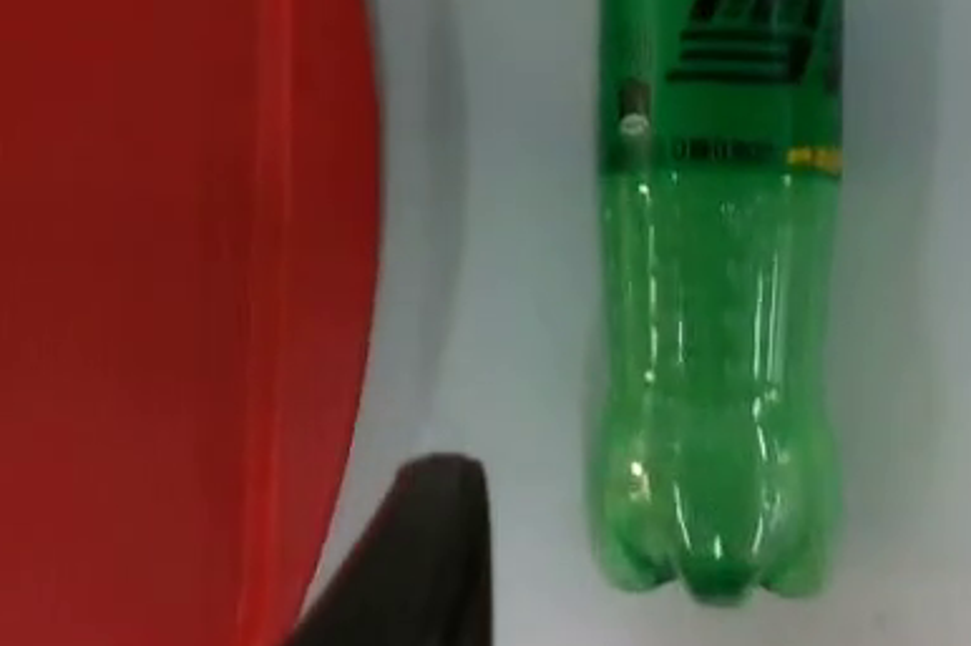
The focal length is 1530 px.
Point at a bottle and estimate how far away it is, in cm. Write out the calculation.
Position in the image: (715, 483)
Edges: (599, 106), (838, 109)
Span in pixels = √((838 - 599)² + (109 - 106)²) = 239 px
Physical span ≈ 5.8 cm
Distance from the camera = focal length · physical span / span in pixels = 1530 · 5.8 / 239 = 37.1 cm
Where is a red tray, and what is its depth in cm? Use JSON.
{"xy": [66, 99], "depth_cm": 41.8}
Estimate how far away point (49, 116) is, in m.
0.42
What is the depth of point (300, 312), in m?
0.40
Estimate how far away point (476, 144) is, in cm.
41.5
